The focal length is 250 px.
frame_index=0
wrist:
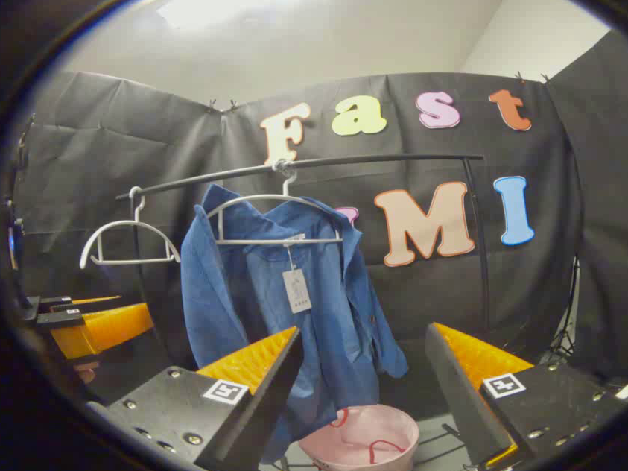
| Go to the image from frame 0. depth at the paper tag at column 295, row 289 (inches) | 18.5 |
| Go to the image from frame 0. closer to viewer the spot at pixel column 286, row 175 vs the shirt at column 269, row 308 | shirt at column 269, row 308 |
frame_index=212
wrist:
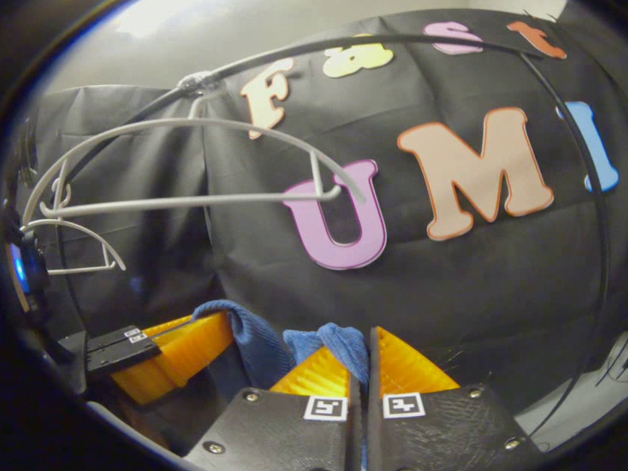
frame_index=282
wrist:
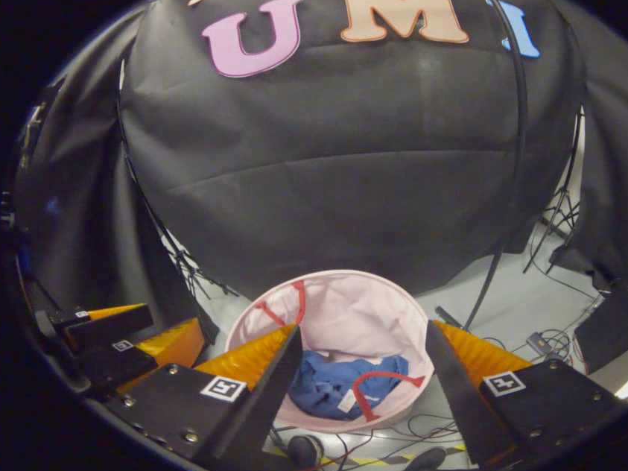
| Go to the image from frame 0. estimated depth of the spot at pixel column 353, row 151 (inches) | 35.0 |
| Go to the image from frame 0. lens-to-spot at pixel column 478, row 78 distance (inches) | 27.4 |
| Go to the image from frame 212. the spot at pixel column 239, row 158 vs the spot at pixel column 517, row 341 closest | spot at pixel column 517, row 341 |
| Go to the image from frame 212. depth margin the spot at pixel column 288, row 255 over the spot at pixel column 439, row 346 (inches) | 7.9 |
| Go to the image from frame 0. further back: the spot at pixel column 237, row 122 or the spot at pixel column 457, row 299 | spot at pixel column 237, row 122 |
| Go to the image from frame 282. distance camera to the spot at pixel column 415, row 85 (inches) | 17.0 |
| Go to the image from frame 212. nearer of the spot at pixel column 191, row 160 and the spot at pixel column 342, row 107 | spot at pixel column 342, row 107 |
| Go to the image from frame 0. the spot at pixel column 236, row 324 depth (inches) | 12.7 |
